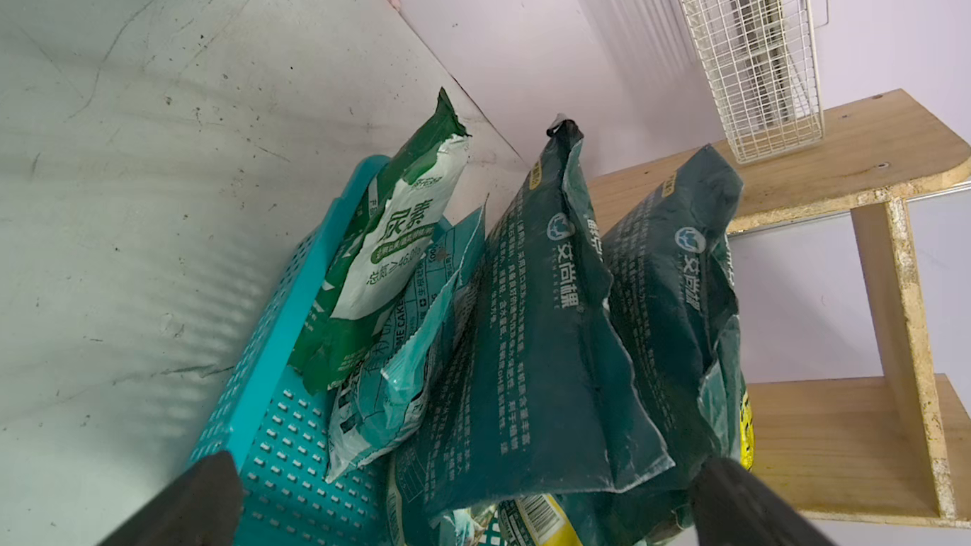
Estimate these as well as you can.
To pick up the bag at pixel (397,214), how wide is it across?
[A] 77 mm [B] 51 mm [C] 117 mm [D] 34 mm
Answer:
[B] 51 mm
Quick question, how long is the bag at pixel (397,214)?
[A] 202 mm [B] 124 mm
Answer:
[A] 202 mm
depth from camera for the bag at pixel (397,214)
[A] 276 mm [B] 504 mm
Answer:
[A] 276 mm
